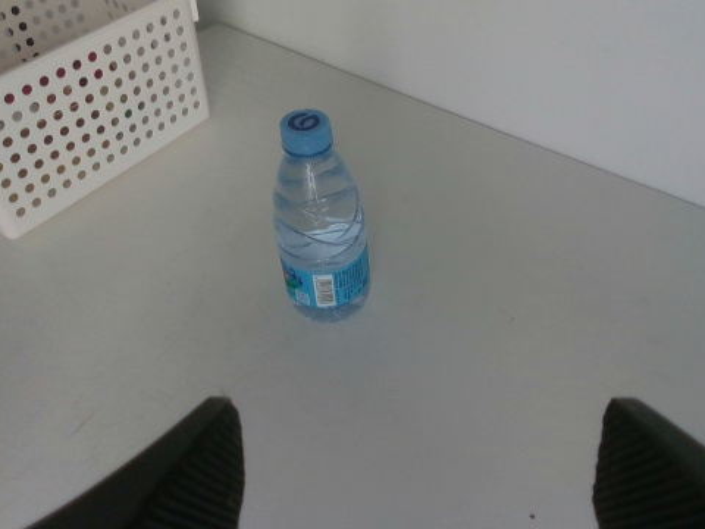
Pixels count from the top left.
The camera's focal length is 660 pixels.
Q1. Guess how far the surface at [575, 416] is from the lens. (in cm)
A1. Approx. 45.1 centimeters

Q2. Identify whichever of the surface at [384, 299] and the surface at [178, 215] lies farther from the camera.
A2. The surface at [178, 215]

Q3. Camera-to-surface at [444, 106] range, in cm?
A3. Approx. 71.2 centimeters

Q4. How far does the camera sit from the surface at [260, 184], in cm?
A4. Approx. 64.5 centimeters

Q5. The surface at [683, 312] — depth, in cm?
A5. Approx. 50.8 centimeters

